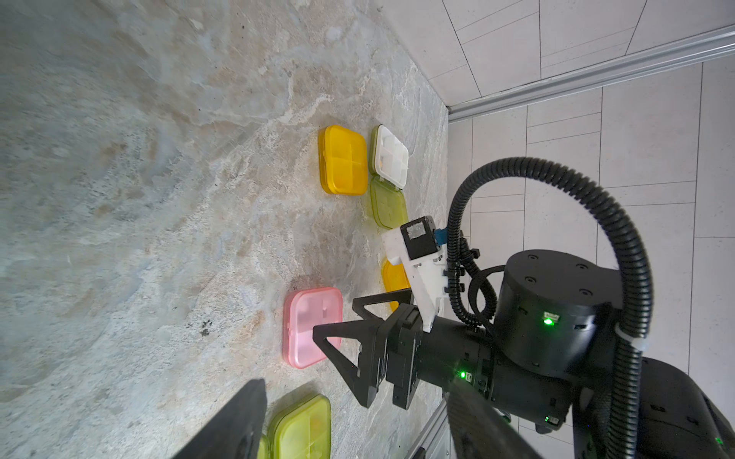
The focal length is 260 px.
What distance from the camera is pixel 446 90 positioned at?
59.9 cm

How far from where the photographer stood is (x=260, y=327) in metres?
0.225

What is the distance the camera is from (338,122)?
30.6 cm

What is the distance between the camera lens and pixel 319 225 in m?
0.283

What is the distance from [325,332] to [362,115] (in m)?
0.263

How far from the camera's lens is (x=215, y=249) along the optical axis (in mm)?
193

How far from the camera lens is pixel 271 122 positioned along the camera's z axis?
23.1cm

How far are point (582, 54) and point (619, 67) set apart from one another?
83 mm

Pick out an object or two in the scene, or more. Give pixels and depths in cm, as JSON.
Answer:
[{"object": "white tray", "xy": [392, 157], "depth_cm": 38.8}]

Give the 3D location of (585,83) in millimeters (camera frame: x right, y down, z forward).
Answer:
(470, -304, 527)

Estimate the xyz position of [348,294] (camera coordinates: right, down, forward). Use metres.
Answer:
(-0.011, 0.064, 0.328)

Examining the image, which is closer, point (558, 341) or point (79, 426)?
point (79, 426)

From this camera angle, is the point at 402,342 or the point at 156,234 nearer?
the point at 156,234

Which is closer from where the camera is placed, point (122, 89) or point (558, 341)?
point (122, 89)

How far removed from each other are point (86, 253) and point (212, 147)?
0.317ft

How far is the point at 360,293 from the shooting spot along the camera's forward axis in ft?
1.143

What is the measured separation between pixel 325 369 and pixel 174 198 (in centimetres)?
22.3

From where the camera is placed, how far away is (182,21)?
0.174 m
